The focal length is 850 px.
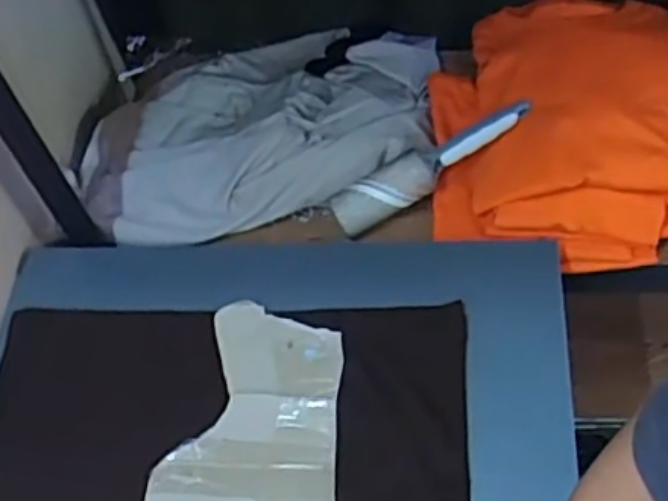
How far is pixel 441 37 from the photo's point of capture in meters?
1.022

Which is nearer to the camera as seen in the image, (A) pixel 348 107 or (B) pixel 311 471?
(B) pixel 311 471

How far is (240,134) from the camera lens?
0.932 meters

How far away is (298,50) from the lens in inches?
41.90

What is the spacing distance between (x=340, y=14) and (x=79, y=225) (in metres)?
0.408

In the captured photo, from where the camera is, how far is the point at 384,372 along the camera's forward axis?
71.5 cm

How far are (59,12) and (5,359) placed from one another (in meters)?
0.399

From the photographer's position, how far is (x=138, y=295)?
798 mm

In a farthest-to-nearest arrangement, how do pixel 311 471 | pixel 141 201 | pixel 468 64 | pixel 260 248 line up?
pixel 468 64
pixel 141 201
pixel 260 248
pixel 311 471

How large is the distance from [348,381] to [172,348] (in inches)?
7.14

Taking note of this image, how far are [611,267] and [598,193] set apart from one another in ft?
0.248

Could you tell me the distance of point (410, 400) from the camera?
69.3cm

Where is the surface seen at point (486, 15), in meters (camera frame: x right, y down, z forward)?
(0.170, -0.260, 0.957)

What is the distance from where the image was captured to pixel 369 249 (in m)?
0.792

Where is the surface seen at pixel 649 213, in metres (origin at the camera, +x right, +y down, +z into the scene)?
(0.302, -0.036, 0.797)

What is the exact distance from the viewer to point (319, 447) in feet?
2.244

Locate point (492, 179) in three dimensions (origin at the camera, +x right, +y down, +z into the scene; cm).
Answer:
(15.6, -7.0, 83.5)

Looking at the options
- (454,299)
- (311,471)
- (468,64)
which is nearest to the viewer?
(311,471)

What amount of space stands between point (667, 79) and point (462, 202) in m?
0.228

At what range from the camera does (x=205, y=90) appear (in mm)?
1007

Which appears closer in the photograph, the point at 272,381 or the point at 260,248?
the point at 272,381

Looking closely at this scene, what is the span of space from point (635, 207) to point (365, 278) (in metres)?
0.270

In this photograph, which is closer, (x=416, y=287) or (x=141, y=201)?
(x=416, y=287)
